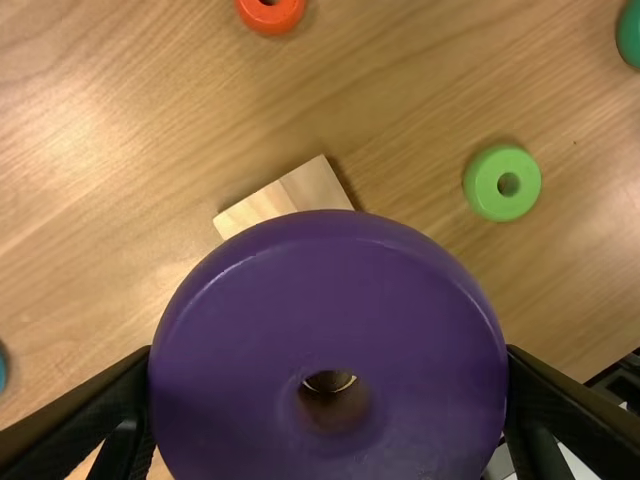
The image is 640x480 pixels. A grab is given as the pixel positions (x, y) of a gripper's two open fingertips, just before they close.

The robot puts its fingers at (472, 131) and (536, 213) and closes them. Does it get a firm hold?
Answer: Yes

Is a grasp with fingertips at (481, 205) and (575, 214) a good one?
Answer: No

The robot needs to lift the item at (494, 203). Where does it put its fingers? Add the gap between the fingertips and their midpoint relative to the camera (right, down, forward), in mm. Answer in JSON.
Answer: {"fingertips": [[488, 232], [501, 130]], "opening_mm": 74, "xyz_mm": [124, -40, 282]}

